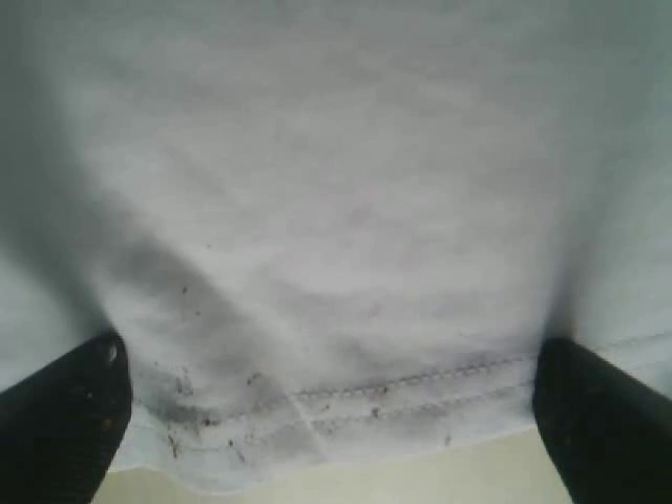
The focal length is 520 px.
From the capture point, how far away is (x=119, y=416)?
0.113 meters

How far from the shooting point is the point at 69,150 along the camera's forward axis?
104 mm

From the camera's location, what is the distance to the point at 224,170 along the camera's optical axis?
0.105 m

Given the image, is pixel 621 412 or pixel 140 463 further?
pixel 140 463

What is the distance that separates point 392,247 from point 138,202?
0.177ft

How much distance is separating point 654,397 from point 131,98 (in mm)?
110

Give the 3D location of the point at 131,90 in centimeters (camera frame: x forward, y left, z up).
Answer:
(10.0, 3.9, 2.7)

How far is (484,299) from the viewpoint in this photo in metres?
0.114

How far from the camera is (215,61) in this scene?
97mm

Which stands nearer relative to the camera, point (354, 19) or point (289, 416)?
point (354, 19)

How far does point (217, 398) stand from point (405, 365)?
45 mm

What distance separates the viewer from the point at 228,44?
9.6 cm

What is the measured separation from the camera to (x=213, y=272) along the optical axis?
113 millimetres

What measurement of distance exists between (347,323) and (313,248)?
0.065ft

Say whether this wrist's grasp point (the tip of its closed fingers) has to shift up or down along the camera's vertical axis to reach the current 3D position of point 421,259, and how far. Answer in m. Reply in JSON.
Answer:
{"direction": "up", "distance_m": 0.026}

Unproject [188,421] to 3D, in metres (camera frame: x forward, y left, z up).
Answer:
(0.125, 0.035, -0.045)

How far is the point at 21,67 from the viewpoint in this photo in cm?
9.8

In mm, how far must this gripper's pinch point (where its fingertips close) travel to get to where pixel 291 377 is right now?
10

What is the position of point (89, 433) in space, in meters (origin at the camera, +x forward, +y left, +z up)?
(0.102, 0.048, -0.039)

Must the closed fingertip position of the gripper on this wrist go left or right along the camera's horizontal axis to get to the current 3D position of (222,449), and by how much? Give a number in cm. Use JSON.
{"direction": "left", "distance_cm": 2.7}

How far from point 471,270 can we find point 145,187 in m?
0.071

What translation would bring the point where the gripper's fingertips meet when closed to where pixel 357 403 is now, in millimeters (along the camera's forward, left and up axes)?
(3, -6, -9)

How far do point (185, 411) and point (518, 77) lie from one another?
0.341 ft

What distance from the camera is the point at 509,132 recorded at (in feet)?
0.331
